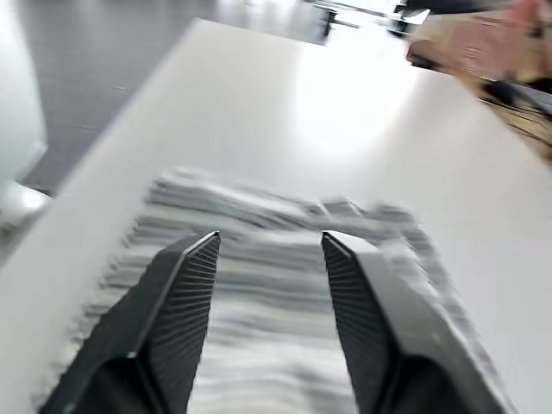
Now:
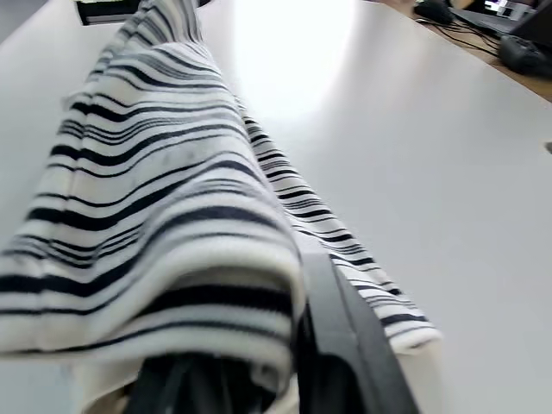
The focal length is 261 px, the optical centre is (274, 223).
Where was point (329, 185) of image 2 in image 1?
hidden
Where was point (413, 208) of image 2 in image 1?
[430, 297]
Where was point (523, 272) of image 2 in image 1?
[506, 372]
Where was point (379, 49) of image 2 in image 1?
[435, 130]
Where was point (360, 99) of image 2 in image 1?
[406, 183]
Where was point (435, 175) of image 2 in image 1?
[456, 270]
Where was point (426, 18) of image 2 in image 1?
[489, 95]
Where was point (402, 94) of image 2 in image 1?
[445, 183]
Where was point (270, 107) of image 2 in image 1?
[330, 181]
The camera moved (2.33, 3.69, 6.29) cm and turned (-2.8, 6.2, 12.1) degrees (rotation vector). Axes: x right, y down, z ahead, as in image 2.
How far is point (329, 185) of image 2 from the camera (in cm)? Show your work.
Match in image 1: hidden, so can't triangulate
Depth ≈ 19.0 cm
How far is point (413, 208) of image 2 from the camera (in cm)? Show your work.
Match in image 1: (430, 297)
Lens distortion: small
Without the rotation = (430, 297) rotated by (2.8, -6.2, -12.1) degrees = (402, 251)
Parallax in y = 251 - 208 = 43 px
Pixels from centre = 251 - 223 = 28 px
Depth = (focal length * move down - pixels from centre * move ahead) / parallax = (261 * 3.69 - 28 * 6.29) / 43 = (963.09 - 176.12) / 43 = 786.97 / 43 = 18.3 cm
